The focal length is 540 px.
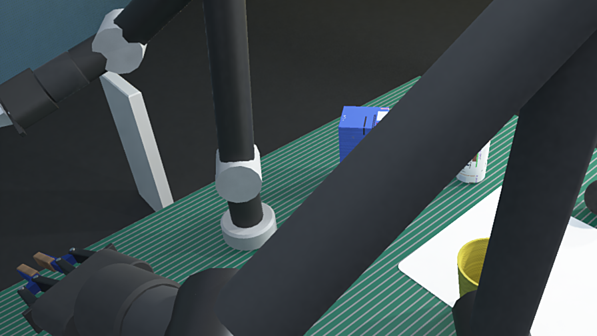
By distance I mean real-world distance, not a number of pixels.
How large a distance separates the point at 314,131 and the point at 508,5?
0.83 metres

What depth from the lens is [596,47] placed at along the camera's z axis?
0.33 meters

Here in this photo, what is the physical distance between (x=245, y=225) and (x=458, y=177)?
0.39 m

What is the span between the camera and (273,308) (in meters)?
0.30

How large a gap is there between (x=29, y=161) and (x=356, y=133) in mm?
1984

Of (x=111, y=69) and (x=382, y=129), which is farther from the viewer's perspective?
(x=111, y=69)

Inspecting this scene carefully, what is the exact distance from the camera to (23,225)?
2.04 metres

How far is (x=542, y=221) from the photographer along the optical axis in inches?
16.44

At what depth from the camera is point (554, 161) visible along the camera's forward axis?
1.258 feet

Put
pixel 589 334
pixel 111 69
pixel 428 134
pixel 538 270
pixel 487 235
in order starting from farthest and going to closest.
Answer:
1. pixel 487 235
2. pixel 111 69
3. pixel 589 334
4. pixel 538 270
5. pixel 428 134

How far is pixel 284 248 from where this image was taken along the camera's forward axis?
31.1 centimetres

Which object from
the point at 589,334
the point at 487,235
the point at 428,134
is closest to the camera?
the point at 428,134

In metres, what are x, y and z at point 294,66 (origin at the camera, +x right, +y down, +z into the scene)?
(-0.024, -0.554, 2.923)

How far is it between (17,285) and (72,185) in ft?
4.79

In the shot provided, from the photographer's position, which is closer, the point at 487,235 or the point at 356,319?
the point at 356,319

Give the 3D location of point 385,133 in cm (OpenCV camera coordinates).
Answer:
(5.0, -2.0, 31.0)

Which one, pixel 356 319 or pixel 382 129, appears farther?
pixel 356 319

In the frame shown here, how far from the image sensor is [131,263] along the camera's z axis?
436mm

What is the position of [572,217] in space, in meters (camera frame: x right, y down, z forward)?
(0.440, 0.080, 0.863)

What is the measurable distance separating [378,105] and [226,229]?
50.4 cm

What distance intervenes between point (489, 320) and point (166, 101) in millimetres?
2436

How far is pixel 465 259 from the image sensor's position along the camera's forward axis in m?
0.71

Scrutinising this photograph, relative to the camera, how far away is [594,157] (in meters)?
0.98
